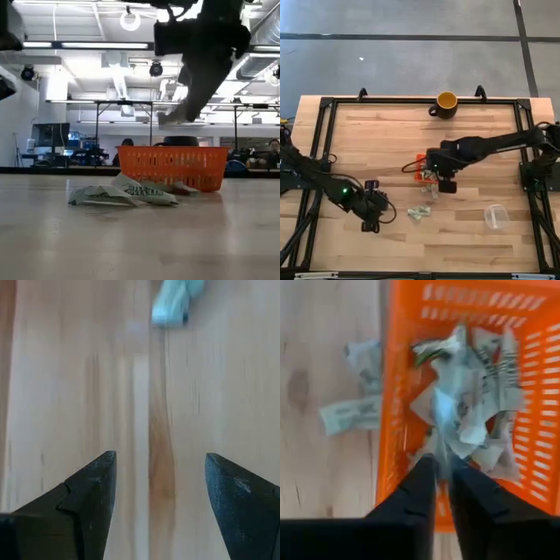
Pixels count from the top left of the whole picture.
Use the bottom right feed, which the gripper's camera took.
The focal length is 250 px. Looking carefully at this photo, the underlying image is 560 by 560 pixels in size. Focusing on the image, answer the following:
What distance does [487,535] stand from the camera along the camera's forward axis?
0.059 m

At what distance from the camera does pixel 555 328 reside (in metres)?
0.160

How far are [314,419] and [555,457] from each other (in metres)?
0.176

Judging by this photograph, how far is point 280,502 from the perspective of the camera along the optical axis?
0.663ft

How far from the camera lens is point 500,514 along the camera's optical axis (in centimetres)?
5.9

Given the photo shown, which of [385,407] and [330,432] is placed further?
[330,432]

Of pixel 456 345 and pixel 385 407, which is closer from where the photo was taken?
pixel 385 407

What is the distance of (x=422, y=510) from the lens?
61mm

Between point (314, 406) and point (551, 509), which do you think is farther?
point (314, 406)

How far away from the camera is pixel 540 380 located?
0.572 ft

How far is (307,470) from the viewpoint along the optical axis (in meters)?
0.202

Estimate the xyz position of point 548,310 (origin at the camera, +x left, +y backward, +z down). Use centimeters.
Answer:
(-8.2, -16.1, -7.0)

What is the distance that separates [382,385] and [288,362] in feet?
0.250

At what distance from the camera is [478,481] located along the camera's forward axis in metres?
0.078

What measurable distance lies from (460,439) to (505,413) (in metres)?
0.044

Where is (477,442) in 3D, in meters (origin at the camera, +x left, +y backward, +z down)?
(-0.041, -0.181, 0.016)

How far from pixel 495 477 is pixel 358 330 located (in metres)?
0.158

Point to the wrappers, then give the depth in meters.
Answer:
(466, 397), 0.189 meters

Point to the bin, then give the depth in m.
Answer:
(559, 428), 0.156 m
